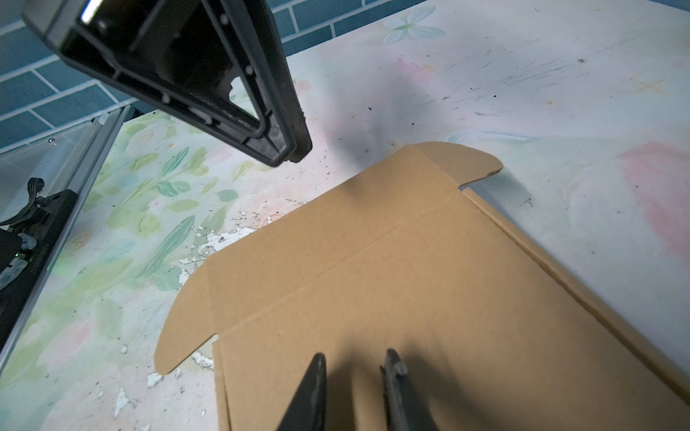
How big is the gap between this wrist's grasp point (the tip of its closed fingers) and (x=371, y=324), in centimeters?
2.8

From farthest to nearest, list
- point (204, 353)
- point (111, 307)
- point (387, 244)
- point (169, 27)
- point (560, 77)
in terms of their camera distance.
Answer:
point (560, 77) → point (111, 307) → point (204, 353) → point (387, 244) → point (169, 27)

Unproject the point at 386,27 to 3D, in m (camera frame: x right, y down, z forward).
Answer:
(0.061, -0.290, 0.384)

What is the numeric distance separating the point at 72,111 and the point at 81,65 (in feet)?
1.829

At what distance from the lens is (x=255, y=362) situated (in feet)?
0.430

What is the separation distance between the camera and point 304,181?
24.0cm

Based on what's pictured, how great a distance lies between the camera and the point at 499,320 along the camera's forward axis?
0.350 feet

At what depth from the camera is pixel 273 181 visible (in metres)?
0.250

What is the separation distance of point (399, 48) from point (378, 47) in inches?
1.32

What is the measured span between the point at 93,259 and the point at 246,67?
0.289 m

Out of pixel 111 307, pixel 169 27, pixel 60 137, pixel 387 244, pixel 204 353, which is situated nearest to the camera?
pixel 169 27

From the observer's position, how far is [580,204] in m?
0.168

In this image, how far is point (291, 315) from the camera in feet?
0.449

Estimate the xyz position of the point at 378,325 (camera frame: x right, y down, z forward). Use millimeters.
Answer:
(15, 47, 120)

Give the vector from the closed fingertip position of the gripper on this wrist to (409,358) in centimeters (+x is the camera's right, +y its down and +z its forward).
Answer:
(2.7, 0.6, 1.3)

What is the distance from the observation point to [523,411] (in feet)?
0.295

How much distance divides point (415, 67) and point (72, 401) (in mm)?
435

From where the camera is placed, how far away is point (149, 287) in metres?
0.212

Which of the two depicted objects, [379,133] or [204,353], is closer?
[204,353]

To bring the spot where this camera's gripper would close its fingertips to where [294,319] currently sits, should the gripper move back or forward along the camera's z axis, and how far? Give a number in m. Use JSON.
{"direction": "forward", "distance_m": 0.040}

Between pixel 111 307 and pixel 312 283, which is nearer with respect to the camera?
pixel 312 283

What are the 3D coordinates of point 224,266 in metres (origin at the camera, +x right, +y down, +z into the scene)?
(-0.090, 0.029, 0.176)

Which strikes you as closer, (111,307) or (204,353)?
(204,353)

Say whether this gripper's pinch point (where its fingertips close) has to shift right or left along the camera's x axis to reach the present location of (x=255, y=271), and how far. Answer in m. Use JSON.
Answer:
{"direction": "left", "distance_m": 0.063}

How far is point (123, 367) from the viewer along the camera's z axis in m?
0.178

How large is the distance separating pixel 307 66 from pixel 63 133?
1.519ft

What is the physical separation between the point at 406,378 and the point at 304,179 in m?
0.196
